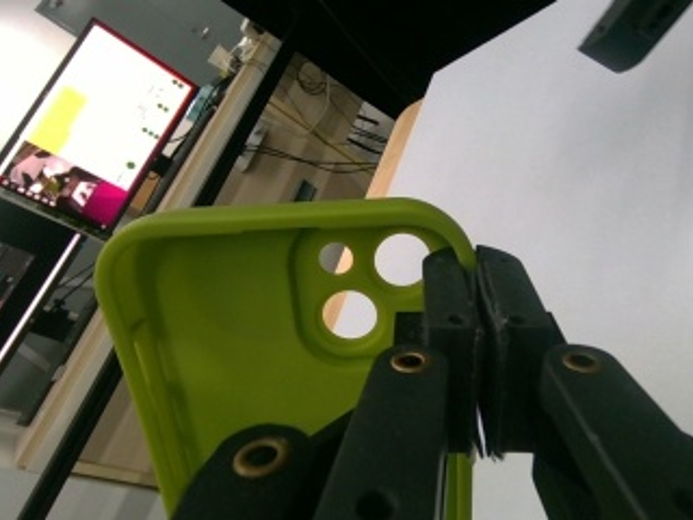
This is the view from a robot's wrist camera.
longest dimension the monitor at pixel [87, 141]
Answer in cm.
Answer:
62
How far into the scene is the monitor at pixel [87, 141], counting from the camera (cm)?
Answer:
155
